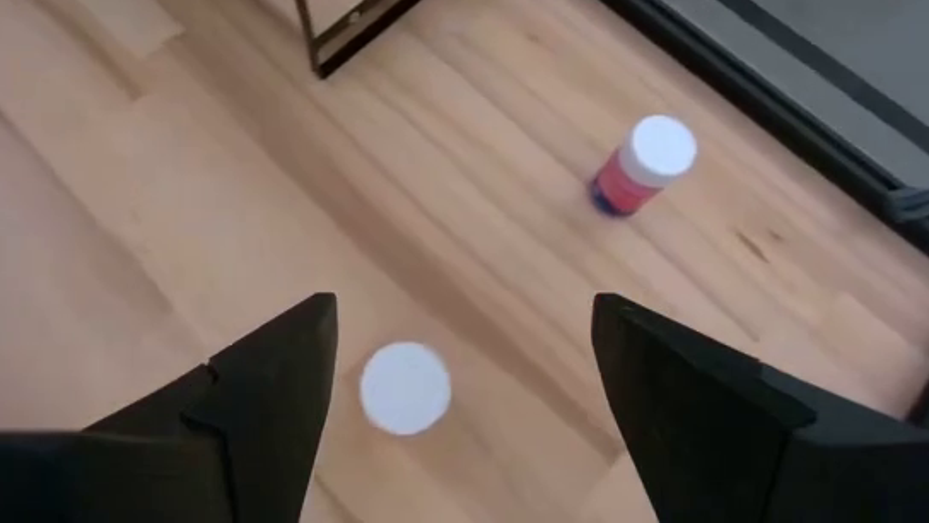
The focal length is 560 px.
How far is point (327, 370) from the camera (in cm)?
9.6
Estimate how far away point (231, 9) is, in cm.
42.8
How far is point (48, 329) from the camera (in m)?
0.345
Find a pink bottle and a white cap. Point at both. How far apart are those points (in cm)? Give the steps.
Pink bottle: at (653, 158), depth ≈ 31.3 cm
White cap: at (407, 378), depth ≈ 28.1 cm
Gap in the image plane ≈ 17.9 cm
Depth gap = 31.3 - 28.1 = 3.2 cm
Total distance = sqrt(gap in the image plane^2 + depth gap^2) = sqrt(17.9^2 + 3.2^2) = 18.2 cm
